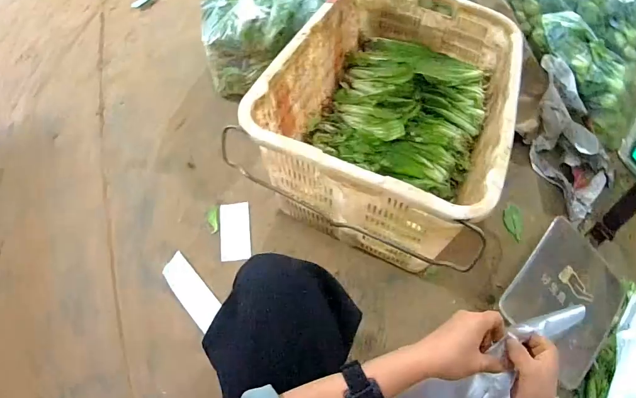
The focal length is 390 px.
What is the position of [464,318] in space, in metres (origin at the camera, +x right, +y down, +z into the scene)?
(0.159, 0.121, 0.374)

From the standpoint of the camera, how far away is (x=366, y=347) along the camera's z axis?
31.58 inches

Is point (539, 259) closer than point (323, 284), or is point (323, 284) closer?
point (323, 284)

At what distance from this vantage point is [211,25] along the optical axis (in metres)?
1.021

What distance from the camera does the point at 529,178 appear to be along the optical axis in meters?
1.041

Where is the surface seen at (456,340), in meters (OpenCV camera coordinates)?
(0.149, 0.141, 0.364)

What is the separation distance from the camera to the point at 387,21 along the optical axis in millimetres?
1038

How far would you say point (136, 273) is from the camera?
2.866ft

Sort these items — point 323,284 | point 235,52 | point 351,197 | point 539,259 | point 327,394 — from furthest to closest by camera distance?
point 235,52
point 539,259
point 351,197
point 323,284
point 327,394

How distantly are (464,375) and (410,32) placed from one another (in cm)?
95.3

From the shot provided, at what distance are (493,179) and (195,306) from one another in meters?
0.672

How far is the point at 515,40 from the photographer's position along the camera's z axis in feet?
2.673

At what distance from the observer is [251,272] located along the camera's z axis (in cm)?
45.1

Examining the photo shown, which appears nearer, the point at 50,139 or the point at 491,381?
the point at 491,381

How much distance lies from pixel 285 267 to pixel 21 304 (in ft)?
2.896

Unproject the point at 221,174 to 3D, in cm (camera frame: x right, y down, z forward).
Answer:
(-26.0, -6.8, 103.0)

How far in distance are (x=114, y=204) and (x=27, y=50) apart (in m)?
1.375

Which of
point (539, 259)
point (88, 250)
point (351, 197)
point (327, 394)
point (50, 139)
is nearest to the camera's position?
point (327, 394)

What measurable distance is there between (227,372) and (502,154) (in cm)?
55.1

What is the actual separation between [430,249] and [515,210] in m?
0.417

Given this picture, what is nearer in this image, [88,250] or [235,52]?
[88,250]

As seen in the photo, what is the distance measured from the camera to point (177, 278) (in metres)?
0.863

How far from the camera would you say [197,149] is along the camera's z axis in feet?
3.554
